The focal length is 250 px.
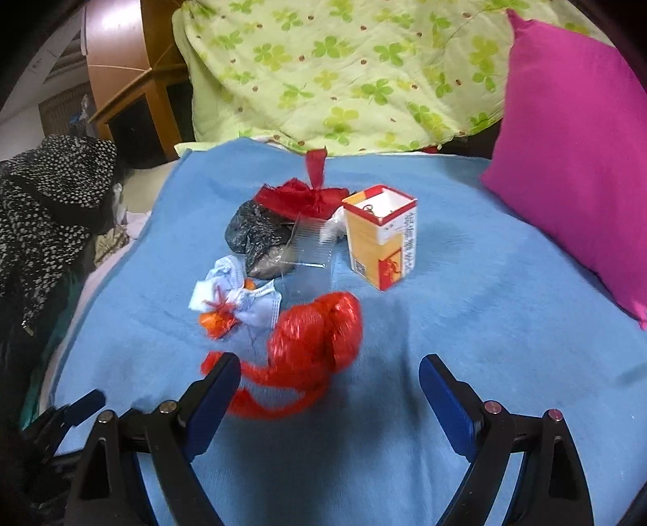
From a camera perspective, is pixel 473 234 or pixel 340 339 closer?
pixel 340 339

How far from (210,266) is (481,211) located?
0.395m

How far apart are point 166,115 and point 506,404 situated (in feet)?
3.548

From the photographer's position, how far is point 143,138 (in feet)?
2.062

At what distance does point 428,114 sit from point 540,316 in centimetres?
64.5

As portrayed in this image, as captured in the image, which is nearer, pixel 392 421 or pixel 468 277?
pixel 392 421

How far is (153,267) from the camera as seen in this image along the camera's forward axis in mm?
334

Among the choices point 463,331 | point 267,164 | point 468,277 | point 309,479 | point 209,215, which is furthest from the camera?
point 267,164

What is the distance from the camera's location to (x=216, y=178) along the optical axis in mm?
450

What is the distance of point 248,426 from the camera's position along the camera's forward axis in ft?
0.531

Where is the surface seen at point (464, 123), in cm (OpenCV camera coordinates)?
(40.0, -46.9, 52.8)

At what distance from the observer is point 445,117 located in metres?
0.550

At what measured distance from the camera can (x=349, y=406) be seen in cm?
16.3

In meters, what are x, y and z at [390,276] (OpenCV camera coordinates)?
(0.058, -0.007, 0.225)

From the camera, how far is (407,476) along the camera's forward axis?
12.0 cm

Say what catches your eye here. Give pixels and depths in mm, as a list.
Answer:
- crumpled red plastic bag (320, 336): 162 mm
- blue blanket (465, 324): 189 mm
- pale blue face mask (243, 295): 206 mm
- black crumpled bag (255, 235): 265 mm
- ribbon (299, 198): 288 mm
- green clover quilt (344, 73): 570 mm

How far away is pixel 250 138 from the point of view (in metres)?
0.492

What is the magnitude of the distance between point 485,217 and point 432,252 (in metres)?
0.128
